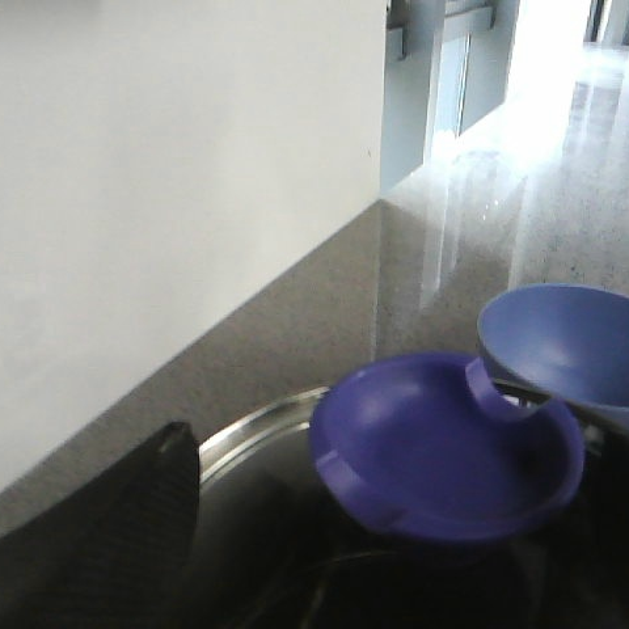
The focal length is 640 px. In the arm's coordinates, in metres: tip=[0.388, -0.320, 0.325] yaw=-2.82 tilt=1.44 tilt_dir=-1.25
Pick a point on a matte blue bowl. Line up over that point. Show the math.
Matte blue bowl: pixel (423, 452)
Spot straight below the gripper: (398, 545)
Gap right in the picture ≈ 0.006 m
Gap up in the picture ≈ 0.028 m
Picture right, in the arm's axes = (cos(yaw), sin(yaw)) = (cos(-2.82), sin(-2.82)) = (-0.949, -0.316)
Picture up, in the arm's axes = (-sin(yaw), cos(yaw)) = (0.316, -0.949)
Move = gap right × picture right + gap up × picture up = 0.006 × (-0.949, -0.316) + 0.028 × (0.316, -0.949) = (0.003, -0.028) m
New position = tip + move = (0.388, -0.320) + (0.003, -0.028) = (0.391, -0.348) m
Length of the move = √(0.003² + (-0.028)²) = 0.028 m
Lined up to begin with (within 0.02 m)? 0.028 ≥ 0.02, so no
